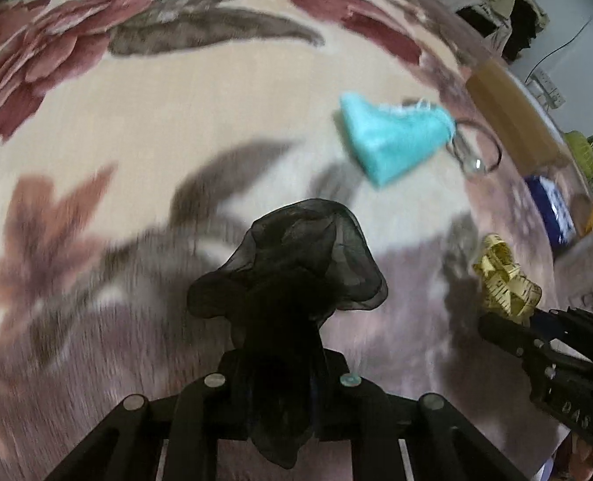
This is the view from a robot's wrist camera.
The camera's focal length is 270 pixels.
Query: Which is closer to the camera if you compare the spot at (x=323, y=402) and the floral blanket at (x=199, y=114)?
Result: the spot at (x=323, y=402)
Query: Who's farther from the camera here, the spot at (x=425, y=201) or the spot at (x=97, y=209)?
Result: the spot at (x=425, y=201)
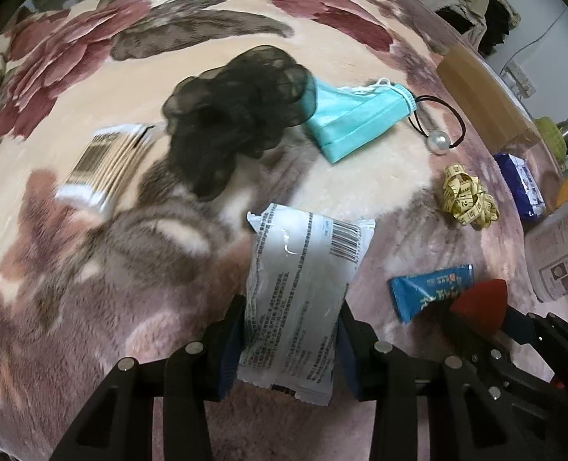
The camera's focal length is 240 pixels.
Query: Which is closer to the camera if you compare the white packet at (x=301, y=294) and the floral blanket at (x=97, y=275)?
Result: the white packet
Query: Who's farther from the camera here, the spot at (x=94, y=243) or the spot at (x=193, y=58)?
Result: the spot at (x=193, y=58)
